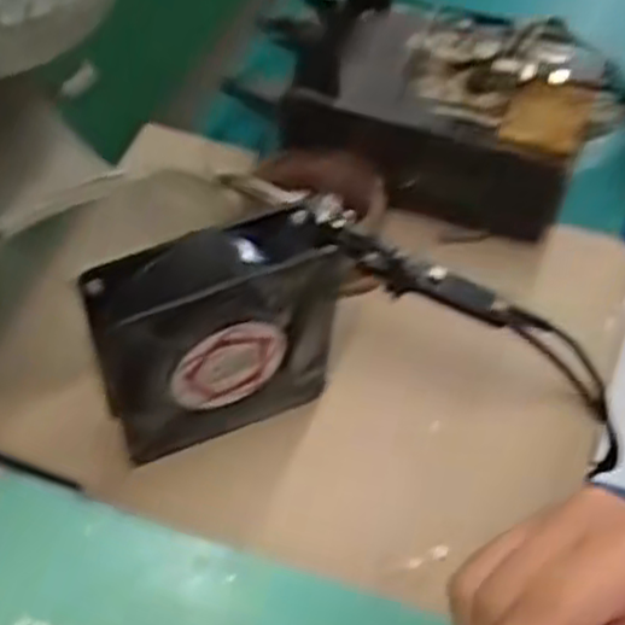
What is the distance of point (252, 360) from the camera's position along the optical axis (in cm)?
43.6

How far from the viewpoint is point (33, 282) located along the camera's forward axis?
47.4cm

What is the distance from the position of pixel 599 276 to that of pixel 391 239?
5.15 inches

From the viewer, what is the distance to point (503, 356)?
0.503 meters

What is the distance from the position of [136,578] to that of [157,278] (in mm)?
141

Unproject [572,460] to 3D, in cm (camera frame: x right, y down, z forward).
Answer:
(14.6, 8.5, 50.5)

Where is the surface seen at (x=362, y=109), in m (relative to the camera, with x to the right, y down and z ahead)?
(0.028, -0.120, 0.548)

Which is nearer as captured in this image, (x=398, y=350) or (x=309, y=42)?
(x=398, y=350)

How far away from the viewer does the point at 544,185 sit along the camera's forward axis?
0.543m

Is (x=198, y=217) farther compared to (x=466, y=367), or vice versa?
(x=466, y=367)

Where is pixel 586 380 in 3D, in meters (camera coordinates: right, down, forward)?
(0.153, 0.041, 0.509)

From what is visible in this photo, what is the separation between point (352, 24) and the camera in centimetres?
55.0

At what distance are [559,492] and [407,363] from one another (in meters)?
0.114

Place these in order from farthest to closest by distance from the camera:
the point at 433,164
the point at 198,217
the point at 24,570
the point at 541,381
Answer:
the point at 433,164 → the point at 541,381 → the point at 198,217 → the point at 24,570

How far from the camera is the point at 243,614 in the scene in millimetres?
377

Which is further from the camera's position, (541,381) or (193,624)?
(541,381)

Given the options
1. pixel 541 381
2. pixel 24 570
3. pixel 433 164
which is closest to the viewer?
pixel 24 570

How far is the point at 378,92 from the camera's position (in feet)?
1.830

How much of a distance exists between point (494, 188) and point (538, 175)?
2.6 cm

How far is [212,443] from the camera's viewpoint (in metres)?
0.476

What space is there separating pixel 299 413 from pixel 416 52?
23.8cm

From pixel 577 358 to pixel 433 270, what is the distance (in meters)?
0.096

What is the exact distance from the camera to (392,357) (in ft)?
1.672
